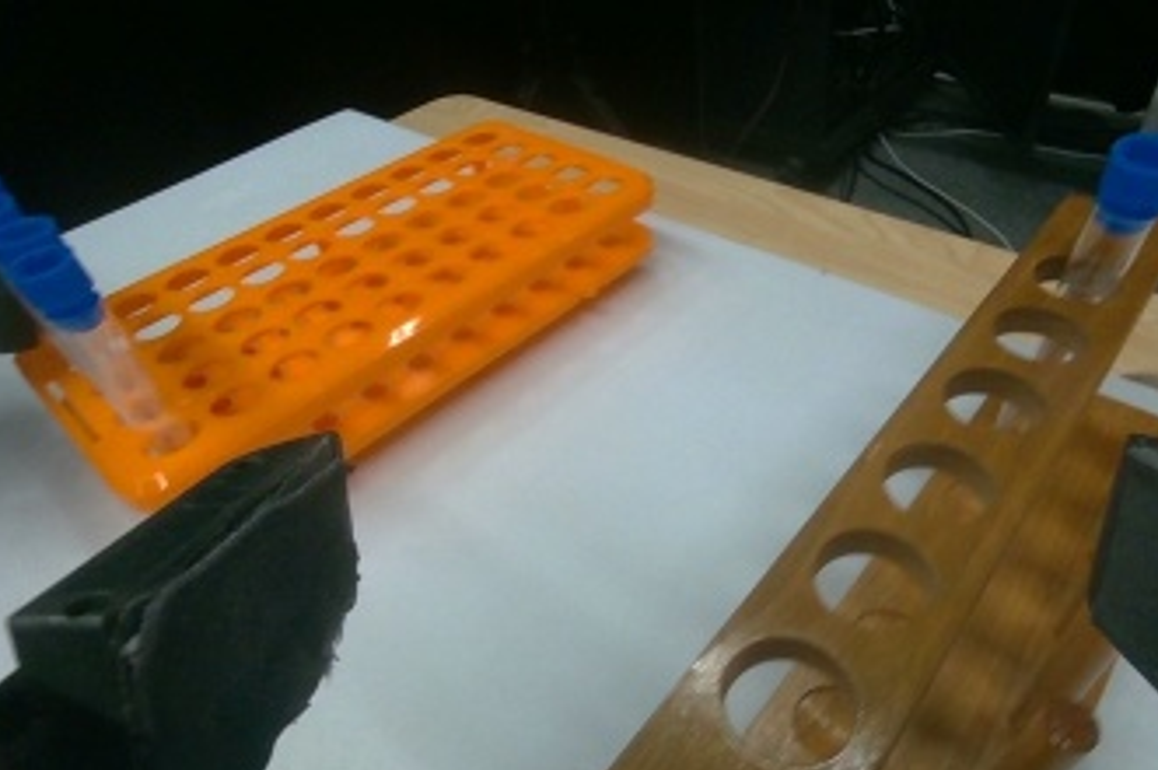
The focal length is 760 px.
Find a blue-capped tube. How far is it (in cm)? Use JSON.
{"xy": [1152, 159], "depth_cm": 17.6}
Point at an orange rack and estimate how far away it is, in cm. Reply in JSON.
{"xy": [306, 330], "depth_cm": 28.2}
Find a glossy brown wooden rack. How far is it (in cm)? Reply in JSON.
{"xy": [907, 652], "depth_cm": 13.3}
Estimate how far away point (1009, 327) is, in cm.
20.2
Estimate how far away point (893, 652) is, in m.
0.133
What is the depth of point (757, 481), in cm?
27.5
